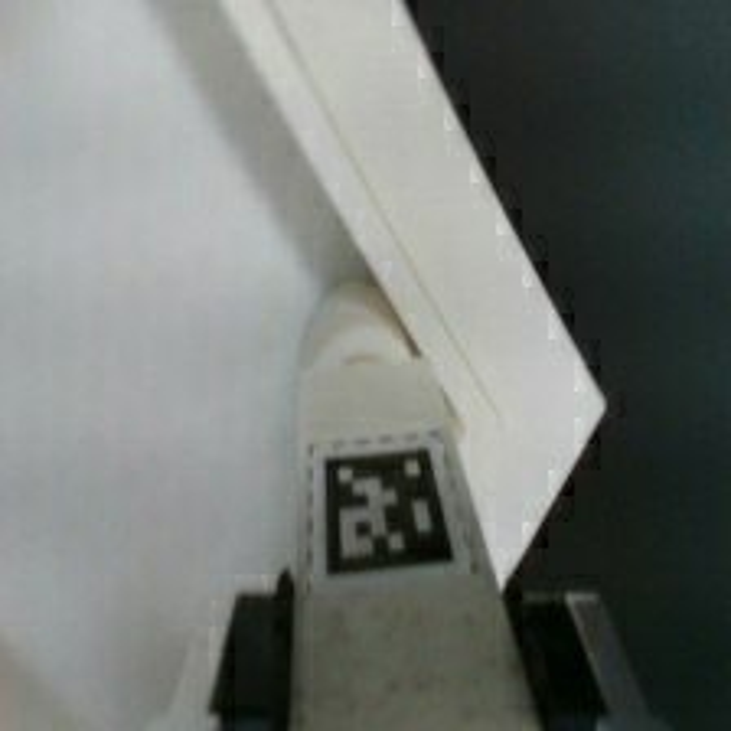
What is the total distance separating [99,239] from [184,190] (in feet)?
0.079

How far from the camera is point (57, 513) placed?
0.152 metres

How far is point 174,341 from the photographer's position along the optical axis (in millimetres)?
147

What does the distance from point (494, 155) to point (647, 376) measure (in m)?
0.068

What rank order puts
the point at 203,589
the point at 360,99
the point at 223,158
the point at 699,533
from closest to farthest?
the point at 360,99 < the point at 223,158 < the point at 203,589 < the point at 699,533

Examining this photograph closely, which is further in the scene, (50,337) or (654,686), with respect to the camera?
(654,686)

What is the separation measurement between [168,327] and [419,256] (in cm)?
7.3

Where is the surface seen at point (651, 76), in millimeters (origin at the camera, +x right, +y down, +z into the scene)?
(81, -46, 150)

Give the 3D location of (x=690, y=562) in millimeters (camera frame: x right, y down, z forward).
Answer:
(113, 40, 183)

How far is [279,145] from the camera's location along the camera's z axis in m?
0.141

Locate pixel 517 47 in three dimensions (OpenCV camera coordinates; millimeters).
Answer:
(41, -49, 145)

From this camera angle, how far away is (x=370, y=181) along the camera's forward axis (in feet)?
0.395

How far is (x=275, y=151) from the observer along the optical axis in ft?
0.463

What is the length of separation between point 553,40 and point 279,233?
0.083 m

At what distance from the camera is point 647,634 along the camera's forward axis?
0.611ft

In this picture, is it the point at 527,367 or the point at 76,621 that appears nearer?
the point at 527,367

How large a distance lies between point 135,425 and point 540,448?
11.4 cm

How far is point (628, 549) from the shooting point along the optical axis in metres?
0.179

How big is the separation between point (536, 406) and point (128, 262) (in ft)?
0.368

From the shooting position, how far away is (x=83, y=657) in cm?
16.1

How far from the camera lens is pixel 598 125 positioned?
15.1cm

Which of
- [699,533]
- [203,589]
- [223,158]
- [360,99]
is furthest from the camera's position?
[699,533]
